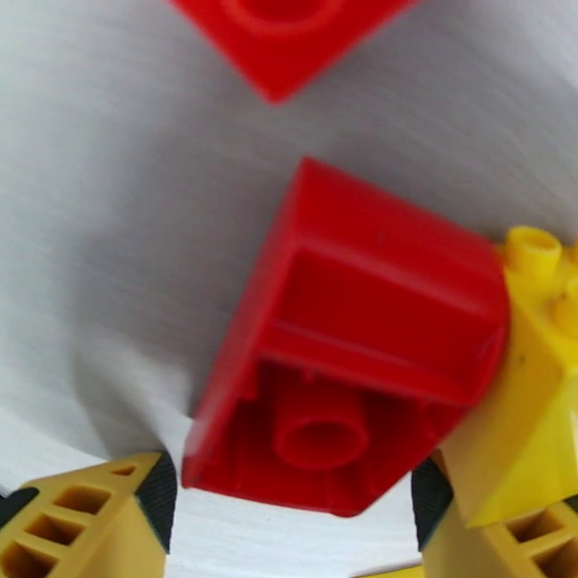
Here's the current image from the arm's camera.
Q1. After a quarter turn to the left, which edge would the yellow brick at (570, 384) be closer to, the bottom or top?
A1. Top.

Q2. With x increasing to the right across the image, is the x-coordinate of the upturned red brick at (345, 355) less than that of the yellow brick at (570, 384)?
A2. Yes.

